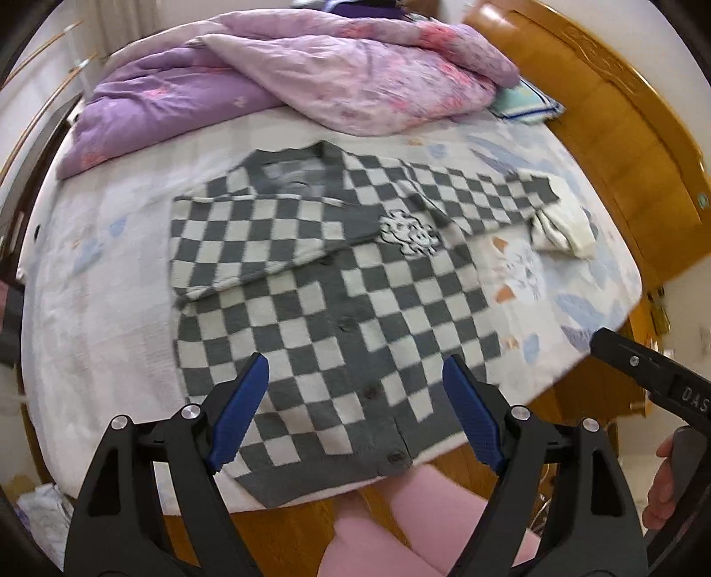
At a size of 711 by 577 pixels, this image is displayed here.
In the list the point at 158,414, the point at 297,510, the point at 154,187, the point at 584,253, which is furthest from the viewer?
the point at 297,510

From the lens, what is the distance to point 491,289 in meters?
0.529

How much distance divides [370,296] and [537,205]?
531 millimetres

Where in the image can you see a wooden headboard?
[613,133]

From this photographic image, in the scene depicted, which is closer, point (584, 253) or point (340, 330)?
point (340, 330)

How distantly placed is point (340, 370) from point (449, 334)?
205 mm

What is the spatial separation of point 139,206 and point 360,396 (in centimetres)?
63.4

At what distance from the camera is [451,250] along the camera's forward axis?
0.525 meters

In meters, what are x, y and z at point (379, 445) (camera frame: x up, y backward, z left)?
(-0.250, -0.378, -0.039)

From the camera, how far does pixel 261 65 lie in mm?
523

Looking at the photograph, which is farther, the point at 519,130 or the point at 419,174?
the point at 519,130

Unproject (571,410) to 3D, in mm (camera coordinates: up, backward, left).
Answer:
(-599, -909, -1055)

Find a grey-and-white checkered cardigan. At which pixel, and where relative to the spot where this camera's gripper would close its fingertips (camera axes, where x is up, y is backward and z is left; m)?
(337, 284), offset (0.040, -0.338, 0.029)

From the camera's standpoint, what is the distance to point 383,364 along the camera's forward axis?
0.430 metres

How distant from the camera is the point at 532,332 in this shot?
51.1 cm

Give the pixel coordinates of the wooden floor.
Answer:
(284, 532)

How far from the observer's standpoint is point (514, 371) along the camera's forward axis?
1.546ft

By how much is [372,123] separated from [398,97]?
0.109 metres

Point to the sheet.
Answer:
(524, 275)

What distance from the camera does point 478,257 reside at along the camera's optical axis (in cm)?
54.7

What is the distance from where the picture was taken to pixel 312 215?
1.672 feet
